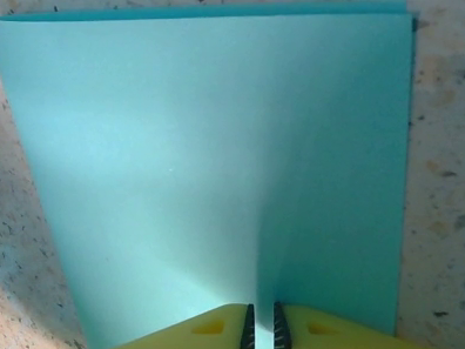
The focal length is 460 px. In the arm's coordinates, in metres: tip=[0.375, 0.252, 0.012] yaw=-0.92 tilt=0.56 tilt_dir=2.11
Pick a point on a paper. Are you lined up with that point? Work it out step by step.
Paper: at (215, 149)
Spot straight below the gripper: (272, 316)
Error right in the picture ≈ -0.011 m
Error up in the picture ≈ 0.036 m
Picture right, in the arm's axes = (cos(yaw), sin(yaw)) = (cos(-0.92), sin(-0.92)) = (0.606, -0.796)
Picture up, in the arm's axes = (-sin(yaw), cos(yaw)) = (0.796, 0.606)
Move = error right · picture right + error up · picture up = -0.011 · (0.606, -0.796) + 0.036 · (0.796, 0.606) = (0.022, 0.031) m
New position = tip + move = (0.375, 0.252) + (0.022, 0.031) = (0.397, 0.283) m
Length of the move = √(0.022² + 0.031²) = 0.038 m
Lined up (within 0.02 m)? 0.038 ≥ 0.02, so no
